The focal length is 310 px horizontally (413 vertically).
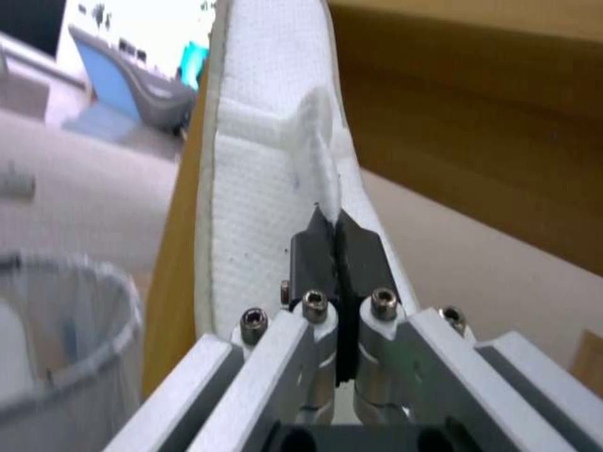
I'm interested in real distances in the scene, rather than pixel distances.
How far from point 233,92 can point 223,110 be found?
11 mm

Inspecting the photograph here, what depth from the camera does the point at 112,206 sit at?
177.6cm

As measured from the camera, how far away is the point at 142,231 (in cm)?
169.7

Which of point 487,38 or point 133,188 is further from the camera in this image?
point 133,188

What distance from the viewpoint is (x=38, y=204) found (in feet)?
4.71

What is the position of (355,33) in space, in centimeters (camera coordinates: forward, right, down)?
(44.0, 7.8, -21.0)

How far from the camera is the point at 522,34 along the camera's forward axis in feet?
1.00

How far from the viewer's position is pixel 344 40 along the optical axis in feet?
1.54

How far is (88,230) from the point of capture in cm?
144.3

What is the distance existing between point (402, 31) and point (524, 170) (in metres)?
0.27

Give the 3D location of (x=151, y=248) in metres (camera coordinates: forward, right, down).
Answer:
(1.576, -0.782, 0.088)

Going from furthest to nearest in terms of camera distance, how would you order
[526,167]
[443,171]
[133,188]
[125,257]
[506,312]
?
[133,188]
[125,257]
[506,312]
[443,171]
[526,167]

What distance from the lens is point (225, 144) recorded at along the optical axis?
17.4cm

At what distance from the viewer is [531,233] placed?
53.1 cm

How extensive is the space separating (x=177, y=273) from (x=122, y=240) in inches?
45.04

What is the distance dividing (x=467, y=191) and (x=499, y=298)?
0.35 metres

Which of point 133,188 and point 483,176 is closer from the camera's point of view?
point 483,176

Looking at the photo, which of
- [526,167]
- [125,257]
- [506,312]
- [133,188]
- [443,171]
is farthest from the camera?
[133,188]

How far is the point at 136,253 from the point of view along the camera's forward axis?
1.46 m

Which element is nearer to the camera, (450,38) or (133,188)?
(450,38)

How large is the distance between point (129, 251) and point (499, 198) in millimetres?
1493

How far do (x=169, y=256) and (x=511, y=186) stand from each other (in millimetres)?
601

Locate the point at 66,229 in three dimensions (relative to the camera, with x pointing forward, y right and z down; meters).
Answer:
(1.353, -1.053, 0.011)
